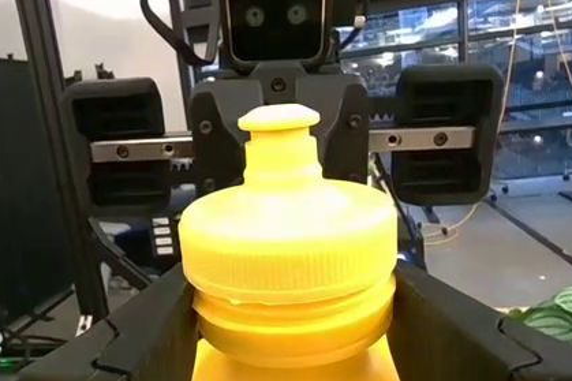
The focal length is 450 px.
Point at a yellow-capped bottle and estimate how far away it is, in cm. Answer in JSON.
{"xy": [288, 238], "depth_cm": 7.4}
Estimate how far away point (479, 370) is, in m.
0.067
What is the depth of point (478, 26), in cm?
401.9
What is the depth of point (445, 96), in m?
0.187
